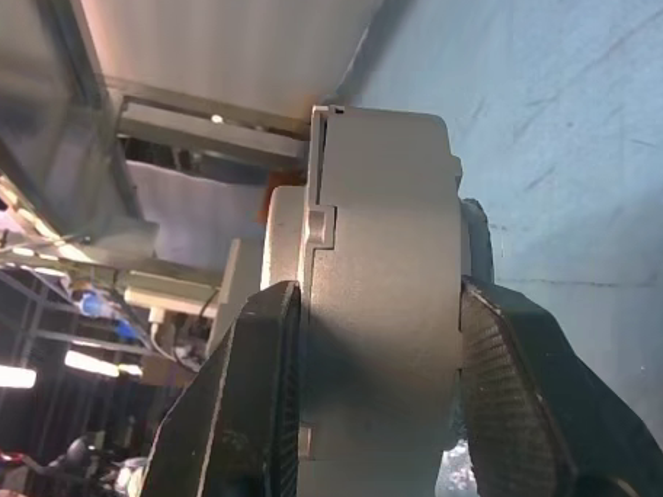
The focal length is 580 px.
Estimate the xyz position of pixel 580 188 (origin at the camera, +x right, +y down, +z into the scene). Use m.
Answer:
(0.092, -0.022, 0.214)

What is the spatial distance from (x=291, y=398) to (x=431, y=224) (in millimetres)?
39

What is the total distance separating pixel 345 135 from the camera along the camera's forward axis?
10.7 cm

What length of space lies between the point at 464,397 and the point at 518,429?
0.02 metres

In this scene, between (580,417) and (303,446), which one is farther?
(303,446)

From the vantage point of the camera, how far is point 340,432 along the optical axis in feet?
0.31

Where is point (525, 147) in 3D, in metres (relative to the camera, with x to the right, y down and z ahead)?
(0.086, -0.045, 0.257)

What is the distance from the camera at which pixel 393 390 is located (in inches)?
3.65

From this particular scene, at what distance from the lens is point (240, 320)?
0.261ft

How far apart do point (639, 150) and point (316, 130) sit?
0.13 meters

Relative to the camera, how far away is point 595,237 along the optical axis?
0.657ft

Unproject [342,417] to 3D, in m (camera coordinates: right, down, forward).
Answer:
(0.002, 0.027, 0.094)

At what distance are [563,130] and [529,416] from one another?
0.19m

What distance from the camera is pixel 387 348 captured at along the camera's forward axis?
0.301ft

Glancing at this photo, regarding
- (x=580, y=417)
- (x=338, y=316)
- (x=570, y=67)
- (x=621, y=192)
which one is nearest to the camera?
(x=580, y=417)

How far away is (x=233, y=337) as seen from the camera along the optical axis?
0.251 ft

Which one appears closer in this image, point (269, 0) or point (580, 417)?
point (580, 417)

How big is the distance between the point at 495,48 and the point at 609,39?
3.98 inches

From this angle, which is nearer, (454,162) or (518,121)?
(454,162)

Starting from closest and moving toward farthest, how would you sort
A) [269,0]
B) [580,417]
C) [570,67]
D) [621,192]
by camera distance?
[580,417], [621,192], [570,67], [269,0]

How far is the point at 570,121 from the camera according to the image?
0.23 m

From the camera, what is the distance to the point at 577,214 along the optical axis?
0.21 metres

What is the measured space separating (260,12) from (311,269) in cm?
85.4
